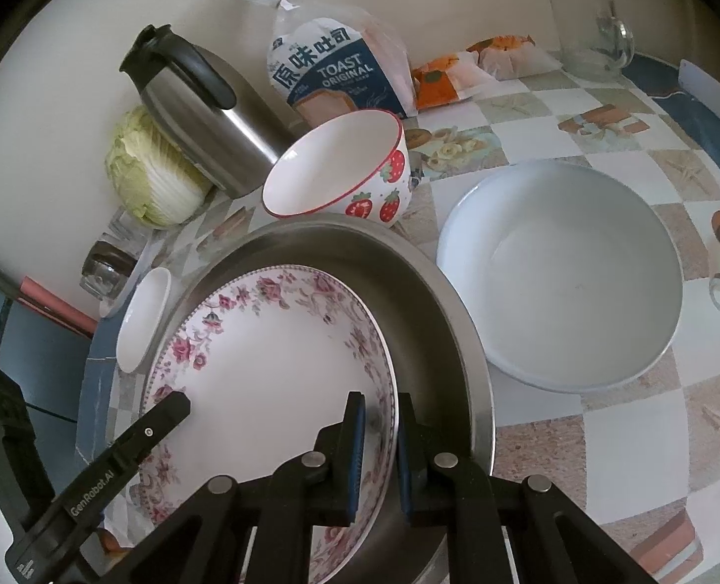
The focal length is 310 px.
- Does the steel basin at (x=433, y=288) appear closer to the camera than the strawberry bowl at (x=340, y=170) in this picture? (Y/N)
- Y.
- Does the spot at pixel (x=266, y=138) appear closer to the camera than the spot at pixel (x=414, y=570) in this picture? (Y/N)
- N.
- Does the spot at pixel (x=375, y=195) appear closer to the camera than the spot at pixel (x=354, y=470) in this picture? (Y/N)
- N.
